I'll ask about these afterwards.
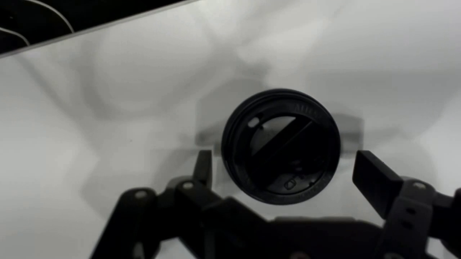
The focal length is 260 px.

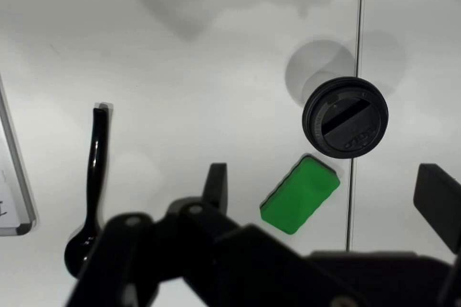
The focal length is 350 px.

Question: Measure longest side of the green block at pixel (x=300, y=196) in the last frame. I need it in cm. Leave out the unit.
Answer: 10.5

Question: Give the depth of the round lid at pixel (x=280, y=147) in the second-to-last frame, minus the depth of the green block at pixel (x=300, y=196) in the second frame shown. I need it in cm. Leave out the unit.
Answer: -28.0

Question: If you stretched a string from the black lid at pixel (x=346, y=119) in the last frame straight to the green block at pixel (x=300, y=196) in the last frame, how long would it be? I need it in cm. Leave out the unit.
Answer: 15.8

